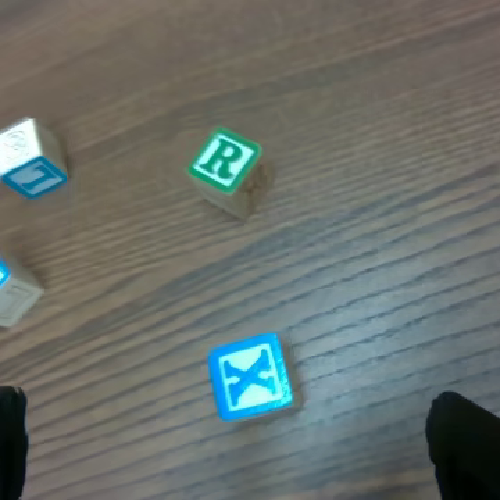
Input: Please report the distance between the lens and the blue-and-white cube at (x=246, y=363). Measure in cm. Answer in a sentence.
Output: In camera coordinates, the blue-and-white cube at (x=246, y=363) has a depth of 18.5 cm.
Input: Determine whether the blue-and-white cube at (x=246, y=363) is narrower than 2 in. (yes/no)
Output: Yes.
